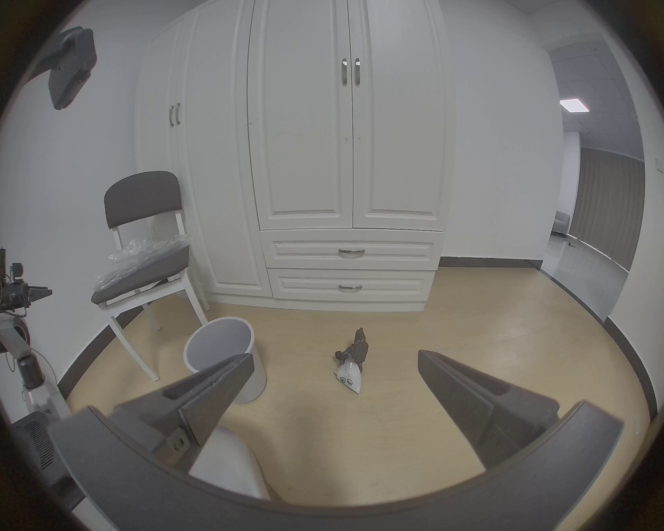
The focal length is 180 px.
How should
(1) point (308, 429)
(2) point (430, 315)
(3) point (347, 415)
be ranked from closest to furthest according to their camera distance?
(1) point (308, 429) < (3) point (347, 415) < (2) point (430, 315)

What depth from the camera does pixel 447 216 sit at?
0.649m

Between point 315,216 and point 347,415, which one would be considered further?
point 315,216

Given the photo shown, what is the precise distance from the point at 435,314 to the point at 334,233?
2.253 feet

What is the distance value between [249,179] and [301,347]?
2.397 feet

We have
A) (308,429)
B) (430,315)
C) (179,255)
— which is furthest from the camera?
(430,315)

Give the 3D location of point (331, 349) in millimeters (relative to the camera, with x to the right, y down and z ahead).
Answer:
(-3, 350, 716)

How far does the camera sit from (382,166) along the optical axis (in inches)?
23.40

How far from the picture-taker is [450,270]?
1286 mm

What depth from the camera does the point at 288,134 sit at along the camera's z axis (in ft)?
1.839

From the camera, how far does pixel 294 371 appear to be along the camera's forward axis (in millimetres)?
620

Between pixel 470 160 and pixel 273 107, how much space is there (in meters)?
1.296

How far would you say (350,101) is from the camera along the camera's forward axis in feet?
1.609

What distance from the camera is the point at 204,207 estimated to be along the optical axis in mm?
707

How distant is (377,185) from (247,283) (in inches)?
30.41

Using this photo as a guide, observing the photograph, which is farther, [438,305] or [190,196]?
[438,305]

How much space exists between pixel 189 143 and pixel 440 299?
5.073 feet

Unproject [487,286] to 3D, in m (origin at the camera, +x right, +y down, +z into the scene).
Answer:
(1.136, 0.146, 1.055)

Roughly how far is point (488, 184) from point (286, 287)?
1592mm

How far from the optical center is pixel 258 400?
1.662 ft

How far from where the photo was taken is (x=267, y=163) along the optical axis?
0.613 m

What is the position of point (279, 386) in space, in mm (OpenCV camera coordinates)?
(-189, 434, 561)
